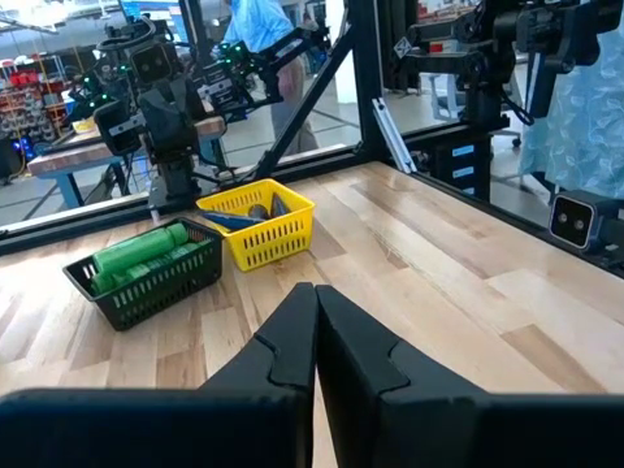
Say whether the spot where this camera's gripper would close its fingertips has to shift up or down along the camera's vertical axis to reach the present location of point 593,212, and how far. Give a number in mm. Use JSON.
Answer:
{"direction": "up", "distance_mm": 39}

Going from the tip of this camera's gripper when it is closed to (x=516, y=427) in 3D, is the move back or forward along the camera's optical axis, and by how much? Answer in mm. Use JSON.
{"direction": "back", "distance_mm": 74}

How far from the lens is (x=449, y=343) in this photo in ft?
1.099

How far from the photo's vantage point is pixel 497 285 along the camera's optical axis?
1.297 feet

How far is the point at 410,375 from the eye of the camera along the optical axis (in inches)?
2.48

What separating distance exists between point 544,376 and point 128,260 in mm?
371

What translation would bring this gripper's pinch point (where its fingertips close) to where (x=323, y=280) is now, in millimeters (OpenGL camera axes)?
(10, -29, -339)

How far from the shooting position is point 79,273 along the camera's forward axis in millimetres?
448

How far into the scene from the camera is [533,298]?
0.370 meters

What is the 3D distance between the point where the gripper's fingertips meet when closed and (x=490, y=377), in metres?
0.238

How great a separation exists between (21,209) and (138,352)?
4.296m

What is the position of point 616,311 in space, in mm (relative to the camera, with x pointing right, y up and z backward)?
(234, -60, -341)

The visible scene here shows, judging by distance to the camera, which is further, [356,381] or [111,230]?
[111,230]

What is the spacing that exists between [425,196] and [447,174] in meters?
0.263

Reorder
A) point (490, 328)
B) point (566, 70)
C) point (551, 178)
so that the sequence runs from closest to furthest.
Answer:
point (490, 328) < point (566, 70) < point (551, 178)

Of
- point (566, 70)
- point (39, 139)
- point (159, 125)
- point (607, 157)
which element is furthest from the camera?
point (39, 139)

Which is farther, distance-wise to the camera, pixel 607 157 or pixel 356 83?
pixel 607 157

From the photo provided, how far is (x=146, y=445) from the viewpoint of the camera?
0.111ft

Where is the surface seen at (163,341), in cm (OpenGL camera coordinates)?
(-14.2, -10.2, -38.9)

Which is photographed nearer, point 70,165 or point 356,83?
point 356,83

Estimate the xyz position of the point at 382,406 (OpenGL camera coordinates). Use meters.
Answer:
(0.010, -0.024, -0.058)

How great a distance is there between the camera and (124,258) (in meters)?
0.415

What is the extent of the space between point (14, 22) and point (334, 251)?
17.957ft

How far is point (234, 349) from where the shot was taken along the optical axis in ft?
1.197

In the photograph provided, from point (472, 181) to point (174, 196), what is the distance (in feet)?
1.888

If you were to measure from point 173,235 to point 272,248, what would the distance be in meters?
0.112

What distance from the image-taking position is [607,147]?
212.6 cm
